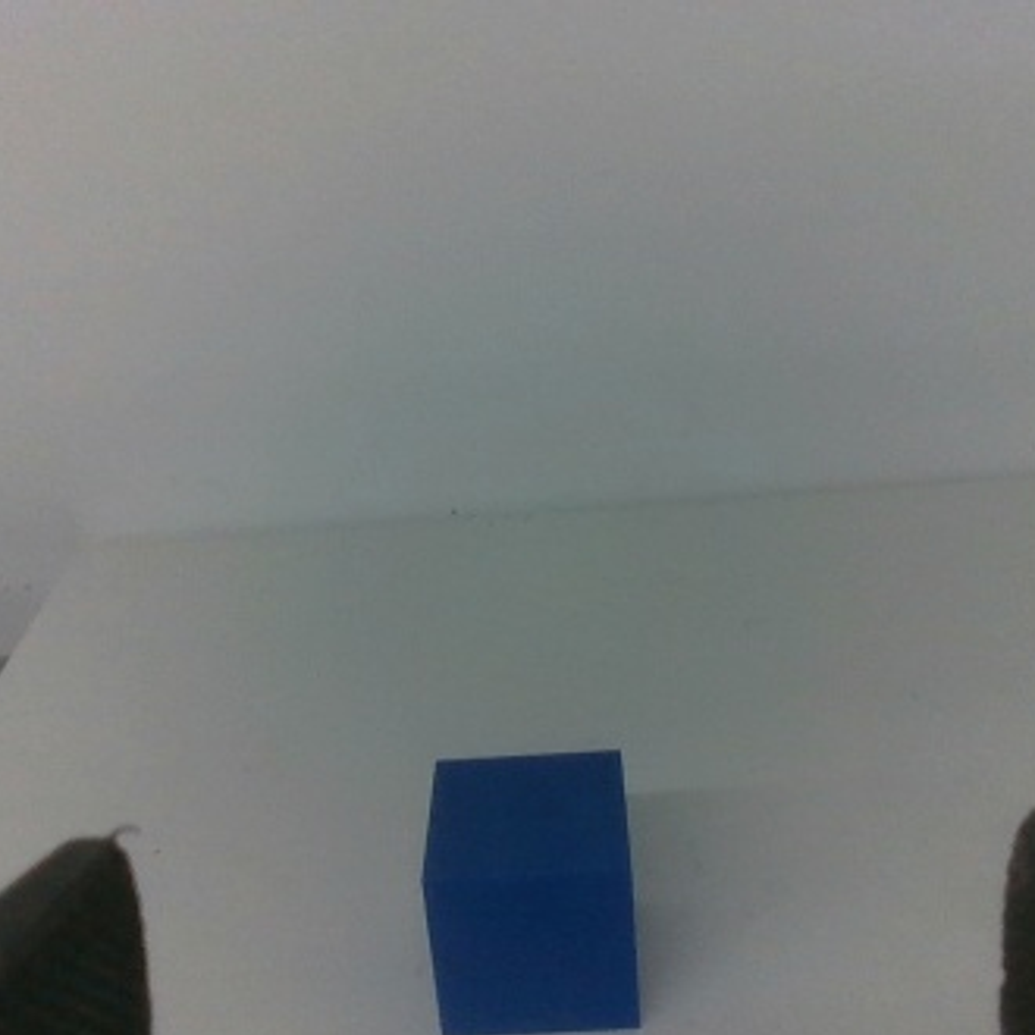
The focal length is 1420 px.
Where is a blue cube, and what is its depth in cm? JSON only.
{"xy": [534, 895], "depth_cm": 33.7}
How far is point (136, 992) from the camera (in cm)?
11.7
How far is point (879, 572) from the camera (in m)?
0.561
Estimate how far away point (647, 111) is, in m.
0.558
